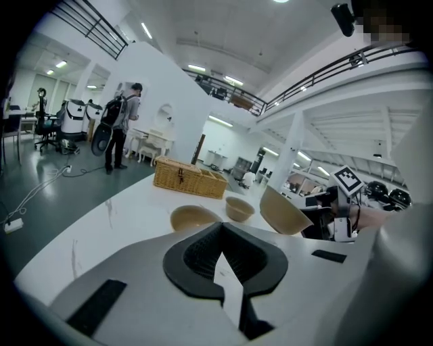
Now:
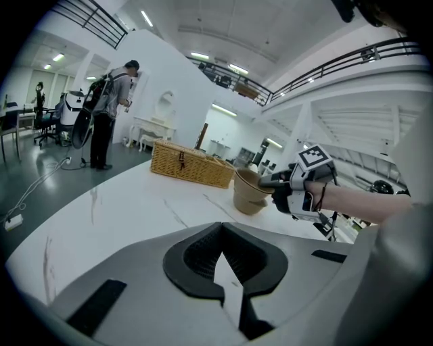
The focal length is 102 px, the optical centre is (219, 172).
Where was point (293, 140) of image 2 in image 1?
[288, 149]
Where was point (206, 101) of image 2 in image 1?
[202, 113]
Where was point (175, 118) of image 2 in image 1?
[173, 130]
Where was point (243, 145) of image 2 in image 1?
[240, 155]
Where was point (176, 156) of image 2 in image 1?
[176, 172]
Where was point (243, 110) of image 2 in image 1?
[238, 121]
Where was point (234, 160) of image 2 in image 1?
[231, 169]
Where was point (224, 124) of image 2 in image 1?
[221, 134]
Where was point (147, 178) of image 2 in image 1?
[151, 191]
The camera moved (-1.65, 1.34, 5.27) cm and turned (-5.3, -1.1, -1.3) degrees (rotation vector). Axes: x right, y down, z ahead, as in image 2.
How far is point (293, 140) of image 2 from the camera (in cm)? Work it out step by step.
Match in image 1: (288, 149)
Lens distortion: too large to triangulate
Depth by eye ≈ 164.8 cm
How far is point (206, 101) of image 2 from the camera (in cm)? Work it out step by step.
Match in image 1: (202, 113)
Lens distortion: too large to triangulate
Depth by eye ≈ 219.8 cm
